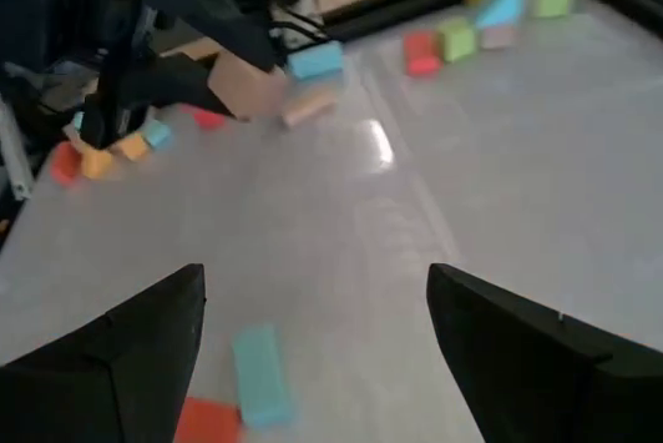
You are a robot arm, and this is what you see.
> To guard the red block at 421,56 against a sideways collision with the tan wooden block at 319,97, on which side of the red block at 421,56 should a bumper go, left or right?
left
> To push the red block at 421,56 away from the blue block at 267,409, should I put my hand on the left or right side of the red block at 421,56, as seen from the camera?
left
> In a nearest-first ordering of the blue block at 267,409 and the tan wooden block at 319,97 by distance from the camera, would placing the tan wooden block at 319,97 first be wrong or correct?
wrong
> If the photo were rotated 90 degrees clockwise, which would be further right: the red block at 421,56 or the blue block at 267,409?
the red block
